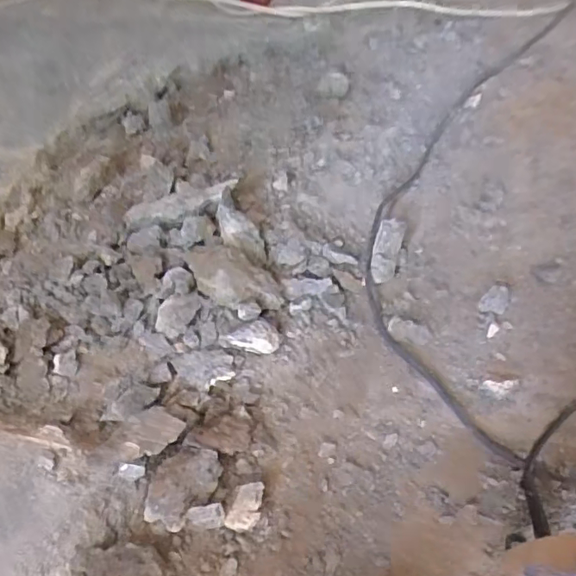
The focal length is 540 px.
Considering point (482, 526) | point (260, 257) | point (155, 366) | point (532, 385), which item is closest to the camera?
point (482, 526)

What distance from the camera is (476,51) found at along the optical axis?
1259 mm

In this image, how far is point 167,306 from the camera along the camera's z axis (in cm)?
77.1

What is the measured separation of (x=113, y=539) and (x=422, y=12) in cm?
120.5

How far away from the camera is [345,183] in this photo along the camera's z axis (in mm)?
963

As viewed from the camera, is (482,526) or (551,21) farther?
(551,21)

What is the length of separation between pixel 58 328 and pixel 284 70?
70.0 cm

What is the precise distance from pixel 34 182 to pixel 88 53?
0.400 metres

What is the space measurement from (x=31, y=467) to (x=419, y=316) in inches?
20.32

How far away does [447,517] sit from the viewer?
0.536 meters

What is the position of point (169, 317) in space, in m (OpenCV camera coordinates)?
(-0.160, 0.048, 0.758)

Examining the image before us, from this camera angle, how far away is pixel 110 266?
2.818 ft

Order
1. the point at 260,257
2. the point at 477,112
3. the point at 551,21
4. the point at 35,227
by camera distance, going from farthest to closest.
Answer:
the point at 551,21 > the point at 477,112 > the point at 35,227 > the point at 260,257

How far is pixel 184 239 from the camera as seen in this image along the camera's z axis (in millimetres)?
828

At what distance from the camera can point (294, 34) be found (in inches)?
51.71

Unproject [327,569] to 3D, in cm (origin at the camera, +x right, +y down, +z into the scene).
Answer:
(4.1, 29.2, 51.3)

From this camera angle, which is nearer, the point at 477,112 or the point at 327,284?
the point at 327,284

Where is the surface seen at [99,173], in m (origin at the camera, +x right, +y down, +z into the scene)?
(-0.325, -0.183, 1.028)

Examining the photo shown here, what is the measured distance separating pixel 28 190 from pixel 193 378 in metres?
0.539

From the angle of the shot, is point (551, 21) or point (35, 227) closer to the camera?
point (35, 227)

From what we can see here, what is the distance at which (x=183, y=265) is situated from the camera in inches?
31.76

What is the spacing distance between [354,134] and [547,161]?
333mm

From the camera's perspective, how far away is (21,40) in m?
1.370
